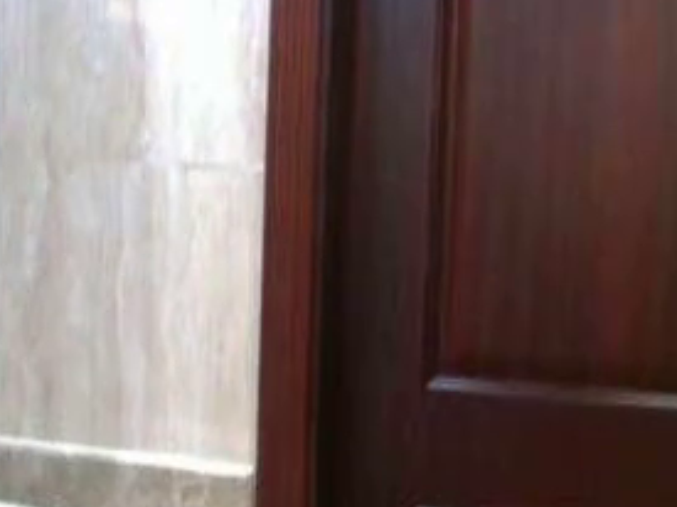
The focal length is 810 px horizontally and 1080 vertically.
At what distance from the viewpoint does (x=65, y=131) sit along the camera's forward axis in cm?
116.7

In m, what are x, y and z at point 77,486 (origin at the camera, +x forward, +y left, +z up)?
(1.116, 0.339, -0.233)

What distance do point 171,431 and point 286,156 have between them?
1.027 ft

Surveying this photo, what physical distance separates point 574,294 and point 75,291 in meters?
0.672

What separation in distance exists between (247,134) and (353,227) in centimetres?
17.1

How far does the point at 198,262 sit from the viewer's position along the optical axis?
110.9cm

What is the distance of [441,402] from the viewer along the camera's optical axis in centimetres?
111.4

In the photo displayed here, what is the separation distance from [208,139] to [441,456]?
44.7 centimetres

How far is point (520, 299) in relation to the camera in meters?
1.096

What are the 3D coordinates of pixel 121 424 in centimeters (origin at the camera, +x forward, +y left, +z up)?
(112.2, 28.3, -17.3)

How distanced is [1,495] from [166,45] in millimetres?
500

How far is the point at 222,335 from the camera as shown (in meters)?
1.093

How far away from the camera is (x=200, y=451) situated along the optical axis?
3.574 ft

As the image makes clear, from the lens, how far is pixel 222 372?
1090 millimetres

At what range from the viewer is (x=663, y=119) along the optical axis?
1.058 metres

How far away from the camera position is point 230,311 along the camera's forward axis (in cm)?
109.3

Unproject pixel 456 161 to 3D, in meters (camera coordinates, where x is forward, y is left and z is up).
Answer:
(1.128, -0.166, 0.096)

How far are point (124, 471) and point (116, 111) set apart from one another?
0.357 meters
